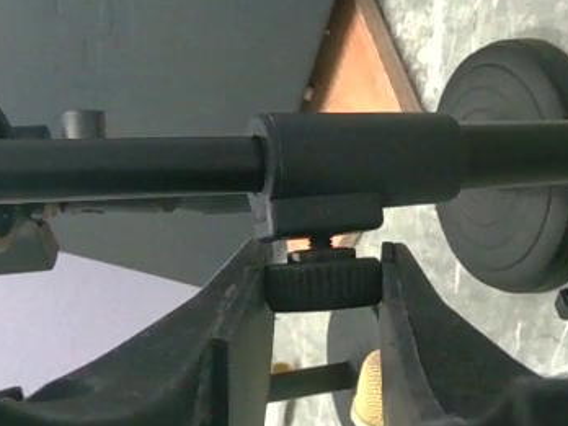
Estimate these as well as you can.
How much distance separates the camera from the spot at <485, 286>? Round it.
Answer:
Around 34 cm.
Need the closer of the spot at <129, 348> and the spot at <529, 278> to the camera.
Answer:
The spot at <129, 348>.
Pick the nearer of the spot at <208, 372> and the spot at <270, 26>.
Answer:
The spot at <208, 372>.
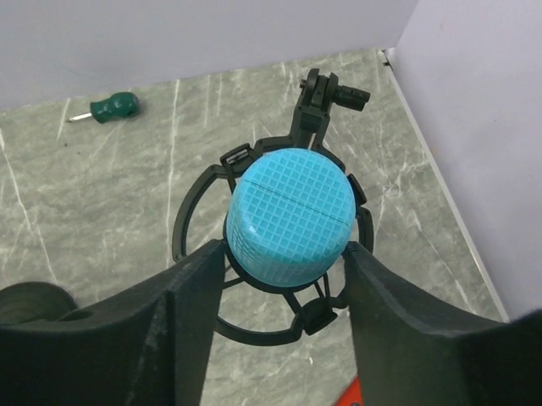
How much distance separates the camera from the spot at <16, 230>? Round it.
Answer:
Around 46 cm.
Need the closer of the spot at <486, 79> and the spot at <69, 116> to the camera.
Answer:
The spot at <486, 79>.
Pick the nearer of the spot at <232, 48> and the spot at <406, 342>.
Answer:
The spot at <406, 342>.
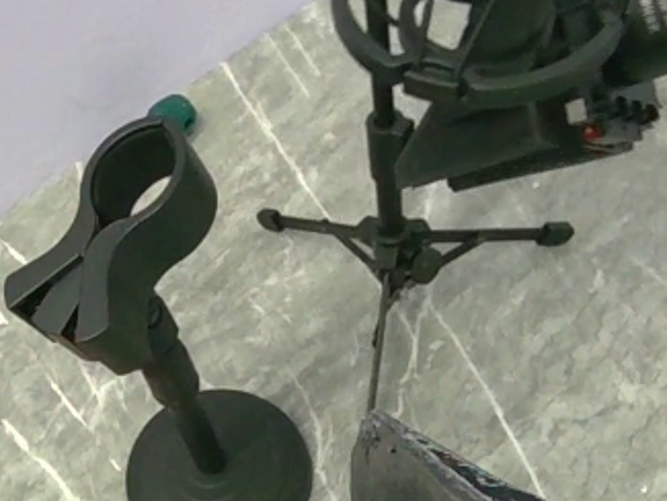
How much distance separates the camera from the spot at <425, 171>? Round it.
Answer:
Around 44 cm.
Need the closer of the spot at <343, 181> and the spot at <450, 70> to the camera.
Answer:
The spot at <450, 70>.
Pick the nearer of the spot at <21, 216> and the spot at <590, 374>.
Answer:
The spot at <590, 374>.
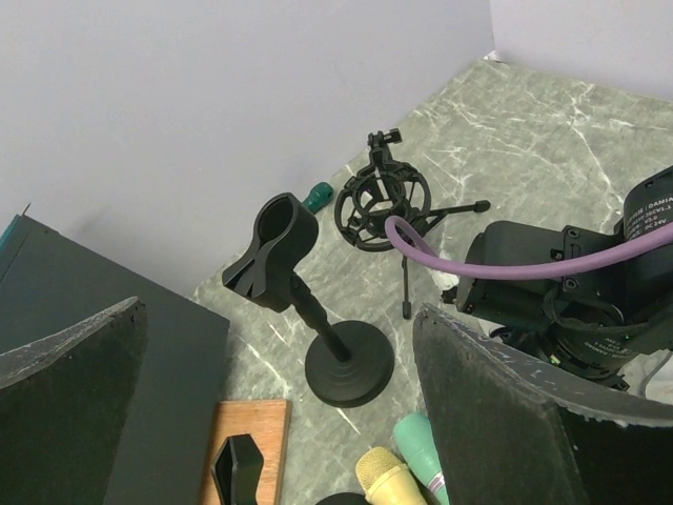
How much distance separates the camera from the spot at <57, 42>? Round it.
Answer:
Around 48 cm.
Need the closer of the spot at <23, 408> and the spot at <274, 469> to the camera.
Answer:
The spot at <23, 408>.
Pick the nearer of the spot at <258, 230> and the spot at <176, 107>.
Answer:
The spot at <258, 230>.
